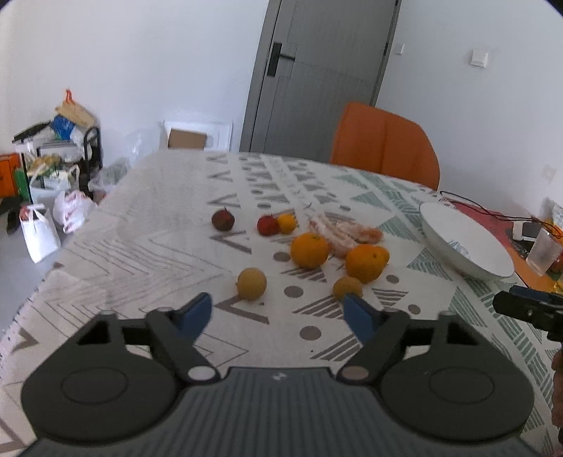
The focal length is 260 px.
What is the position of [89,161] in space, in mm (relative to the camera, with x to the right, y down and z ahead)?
(-1214, -474, 1307)

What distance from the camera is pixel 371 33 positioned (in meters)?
1.30

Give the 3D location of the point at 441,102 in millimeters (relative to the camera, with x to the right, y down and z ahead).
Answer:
(840, -689, 1039)

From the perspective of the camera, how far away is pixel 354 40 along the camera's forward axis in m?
1.33

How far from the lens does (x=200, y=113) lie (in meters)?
1.47

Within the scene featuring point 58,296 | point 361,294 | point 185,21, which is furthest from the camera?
point 185,21

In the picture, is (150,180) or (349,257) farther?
(150,180)

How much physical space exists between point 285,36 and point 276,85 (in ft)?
1.12

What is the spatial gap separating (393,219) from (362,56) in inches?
62.61

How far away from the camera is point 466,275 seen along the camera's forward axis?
309 millimetres

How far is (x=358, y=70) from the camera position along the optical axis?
1.46m

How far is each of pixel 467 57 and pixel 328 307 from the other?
1392 mm

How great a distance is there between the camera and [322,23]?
1237mm

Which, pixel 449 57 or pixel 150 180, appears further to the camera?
pixel 449 57

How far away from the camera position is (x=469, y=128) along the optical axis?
88.9 cm

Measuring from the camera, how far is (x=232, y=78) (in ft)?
4.55

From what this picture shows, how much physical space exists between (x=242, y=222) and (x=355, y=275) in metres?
0.14

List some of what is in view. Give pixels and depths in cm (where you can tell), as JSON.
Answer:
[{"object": "glass", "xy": [544, 251]}, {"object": "white bowl", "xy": [465, 243], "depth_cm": 39.1}, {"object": "orange chair", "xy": [385, 144], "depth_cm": 84.2}]
